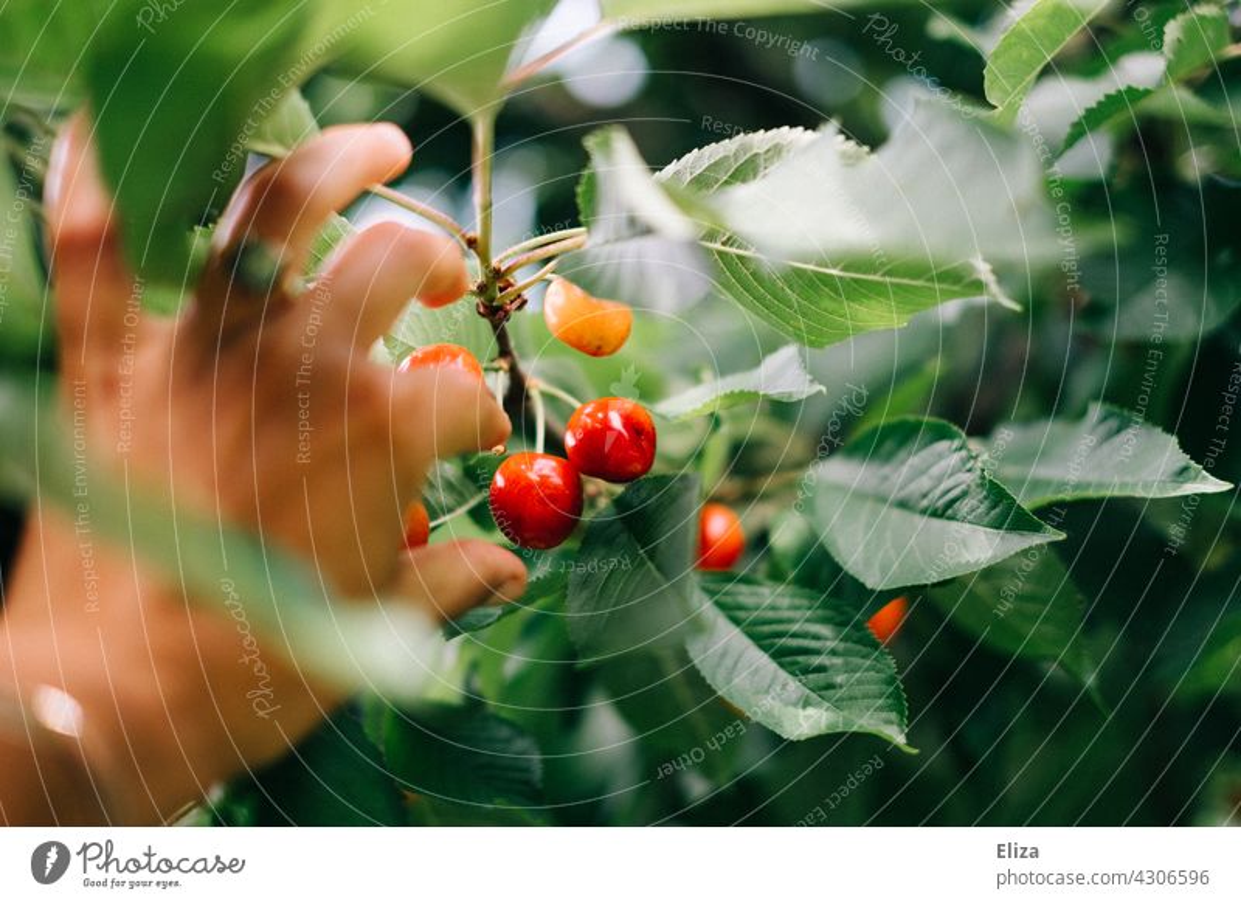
1. What's the distance to the orange cherry near (585, 318) from the camera position? Use centimeters. Return JSON.
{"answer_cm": 32.6}
2. What's the distance to the blurred green leaf near (916, 508) from the camera position? Use centimeters. Return JSON.
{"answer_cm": 34.2}
3. What's the distance to the red cherry near (535, 500) from the camera position? Use centimeters. Return JSON.
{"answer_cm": 32.3}
